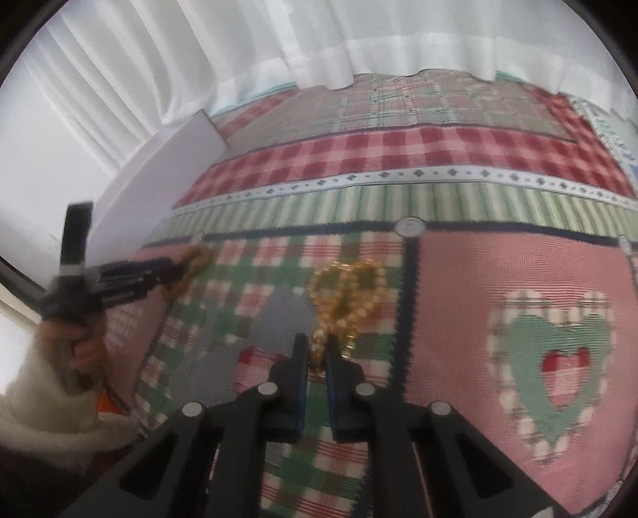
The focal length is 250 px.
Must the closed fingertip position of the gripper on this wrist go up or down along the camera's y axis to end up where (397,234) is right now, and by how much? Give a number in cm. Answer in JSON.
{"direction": "up", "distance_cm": 6.7}

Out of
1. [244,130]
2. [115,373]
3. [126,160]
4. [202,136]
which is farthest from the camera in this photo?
[126,160]

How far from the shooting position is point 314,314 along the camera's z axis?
0.176m

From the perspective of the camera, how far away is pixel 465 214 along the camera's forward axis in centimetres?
16.4

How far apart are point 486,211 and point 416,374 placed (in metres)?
0.138

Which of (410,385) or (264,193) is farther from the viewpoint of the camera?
(264,193)

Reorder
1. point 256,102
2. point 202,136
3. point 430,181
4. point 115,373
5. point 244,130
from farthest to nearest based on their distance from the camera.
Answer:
point 256,102
point 244,130
point 202,136
point 115,373
point 430,181

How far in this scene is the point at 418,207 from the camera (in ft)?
0.604

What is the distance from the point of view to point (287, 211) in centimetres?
24.1

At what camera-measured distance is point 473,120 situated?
0.212m

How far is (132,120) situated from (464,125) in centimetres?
102.2

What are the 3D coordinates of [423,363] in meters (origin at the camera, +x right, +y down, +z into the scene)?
(0.065, 0.054, 0.131)

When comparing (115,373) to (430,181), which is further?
(115,373)

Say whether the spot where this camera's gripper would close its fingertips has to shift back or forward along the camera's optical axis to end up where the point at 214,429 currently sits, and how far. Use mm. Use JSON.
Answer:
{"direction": "back", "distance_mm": 72}

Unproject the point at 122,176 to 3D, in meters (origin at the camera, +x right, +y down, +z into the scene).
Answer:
(-0.512, -0.262, 0.460)

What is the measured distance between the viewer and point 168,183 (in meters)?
0.342

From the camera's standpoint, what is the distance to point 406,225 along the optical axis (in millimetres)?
180

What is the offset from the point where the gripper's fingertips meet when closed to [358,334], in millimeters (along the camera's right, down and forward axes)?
(27, 3, 26)

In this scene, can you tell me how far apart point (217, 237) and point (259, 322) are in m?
0.130

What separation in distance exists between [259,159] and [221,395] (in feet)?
0.992

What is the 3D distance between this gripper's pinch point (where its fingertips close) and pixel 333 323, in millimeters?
15

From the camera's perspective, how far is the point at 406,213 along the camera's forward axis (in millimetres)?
186

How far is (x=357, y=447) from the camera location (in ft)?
0.392

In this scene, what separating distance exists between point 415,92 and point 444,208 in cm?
26.5

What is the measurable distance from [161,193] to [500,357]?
0.478 m

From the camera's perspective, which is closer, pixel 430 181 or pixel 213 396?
pixel 213 396

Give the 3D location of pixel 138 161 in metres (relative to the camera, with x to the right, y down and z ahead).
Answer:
(-0.474, -0.305, 0.479)
